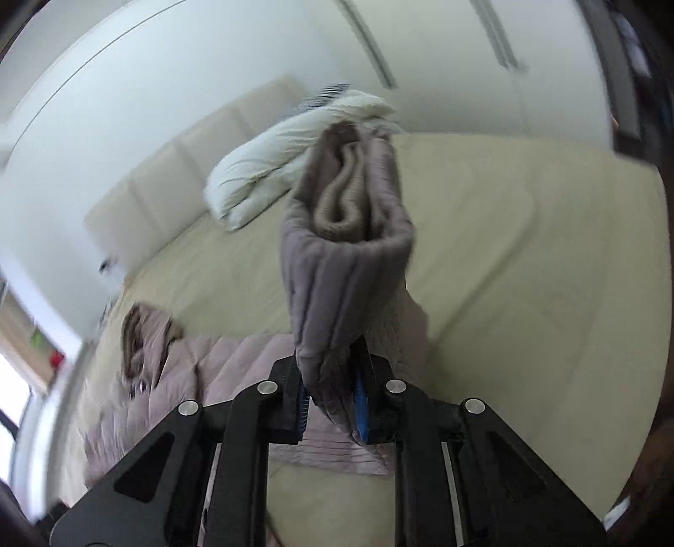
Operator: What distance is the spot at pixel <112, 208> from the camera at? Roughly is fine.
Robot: approx. 1.3m
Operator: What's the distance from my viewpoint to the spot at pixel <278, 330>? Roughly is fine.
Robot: approx. 0.4m
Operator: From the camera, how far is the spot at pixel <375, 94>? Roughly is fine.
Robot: approx. 1.6m
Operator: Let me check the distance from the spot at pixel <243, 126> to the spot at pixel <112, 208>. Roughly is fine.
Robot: approx. 1.1m
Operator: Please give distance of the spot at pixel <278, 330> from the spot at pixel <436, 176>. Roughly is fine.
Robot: approx. 0.5m
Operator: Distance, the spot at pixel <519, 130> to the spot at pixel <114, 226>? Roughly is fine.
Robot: approx. 2.5m
